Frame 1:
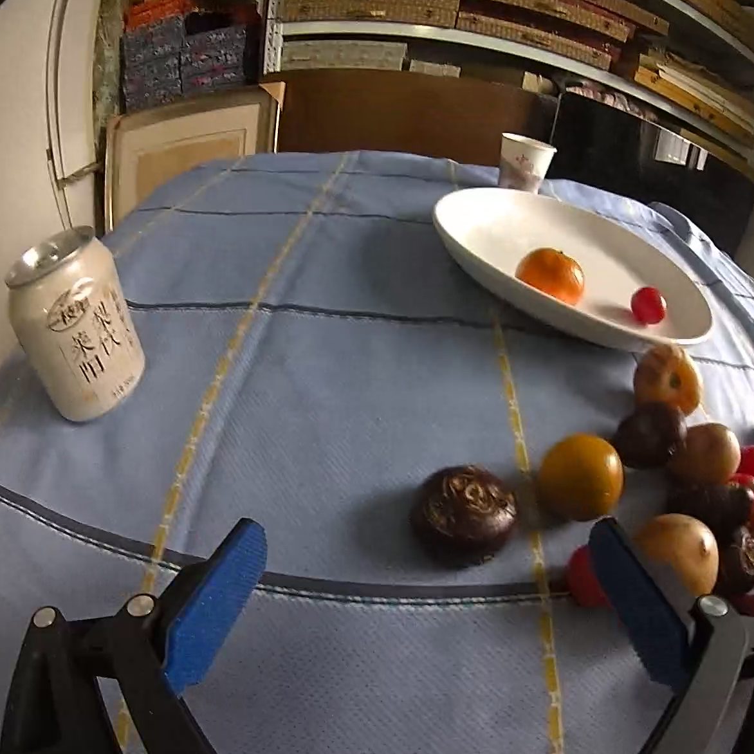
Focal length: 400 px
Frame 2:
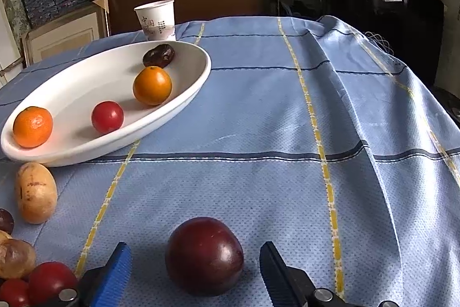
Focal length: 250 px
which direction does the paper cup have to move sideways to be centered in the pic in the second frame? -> right
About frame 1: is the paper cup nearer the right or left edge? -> right
